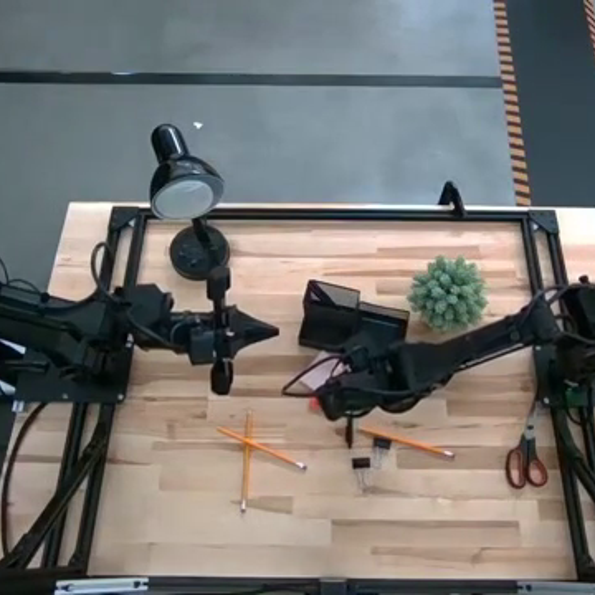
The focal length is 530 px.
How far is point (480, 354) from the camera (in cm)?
69.3
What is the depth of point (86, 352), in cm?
90.3
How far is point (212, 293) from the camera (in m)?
0.750
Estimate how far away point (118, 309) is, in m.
0.695
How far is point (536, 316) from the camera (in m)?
0.664
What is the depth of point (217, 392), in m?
0.787
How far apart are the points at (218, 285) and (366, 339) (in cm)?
26.7
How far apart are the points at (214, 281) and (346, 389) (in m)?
0.241
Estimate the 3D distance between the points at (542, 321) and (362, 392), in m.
0.263
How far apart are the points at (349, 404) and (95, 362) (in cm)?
46.5
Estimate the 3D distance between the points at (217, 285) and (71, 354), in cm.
32.5
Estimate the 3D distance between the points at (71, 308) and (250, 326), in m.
0.255
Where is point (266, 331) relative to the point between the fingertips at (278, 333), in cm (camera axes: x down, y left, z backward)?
-0.3, 1.6, 1.0
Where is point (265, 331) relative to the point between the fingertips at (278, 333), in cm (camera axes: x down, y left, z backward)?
-0.3, 1.9, 1.0
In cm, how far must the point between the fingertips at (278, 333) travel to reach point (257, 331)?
3.4
